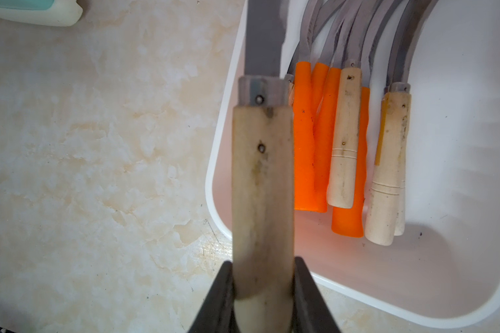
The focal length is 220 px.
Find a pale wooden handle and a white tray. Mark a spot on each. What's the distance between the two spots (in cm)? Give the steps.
Pale wooden handle: pixel (341, 189), depth ≈ 20.9 cm
White tray: pixel (499, 81), depth ≈ 20.4 cm
Gap in the image plane ≈ 17.3 cm
Depth gap = 20.9 − 20.4 = 0.5 cm
Distance = √(gap in the image plane² + depth gap²) = √(17.3² + 0.5²) = 17.3 cm
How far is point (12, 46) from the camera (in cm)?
37.7
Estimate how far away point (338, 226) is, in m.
0.229
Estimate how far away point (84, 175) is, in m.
0.342
